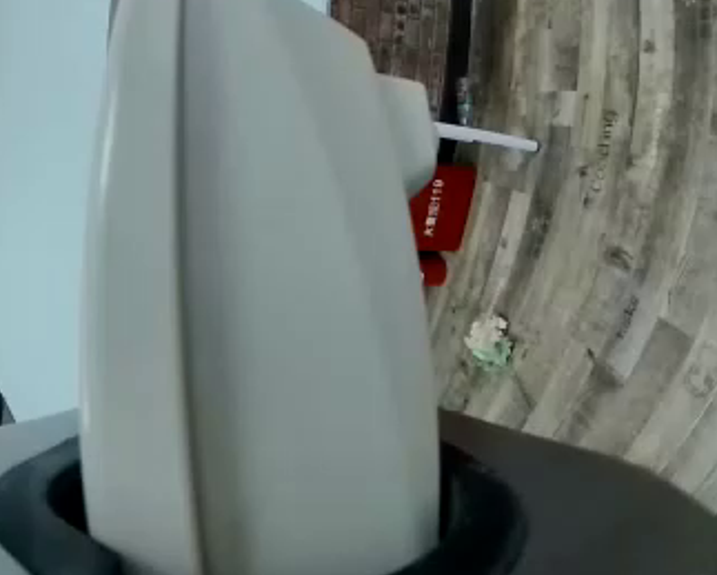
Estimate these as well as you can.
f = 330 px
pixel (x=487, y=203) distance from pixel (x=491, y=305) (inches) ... 14.5
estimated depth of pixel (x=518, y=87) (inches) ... 40.7
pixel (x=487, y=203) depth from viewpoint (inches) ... 49.3
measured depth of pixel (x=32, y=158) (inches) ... 32.0
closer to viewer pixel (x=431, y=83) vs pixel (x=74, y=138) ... pixel (x=74, y=138)
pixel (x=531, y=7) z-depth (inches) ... 35.0
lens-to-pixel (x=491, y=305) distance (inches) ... 48.9
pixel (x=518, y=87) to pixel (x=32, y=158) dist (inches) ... 71.9
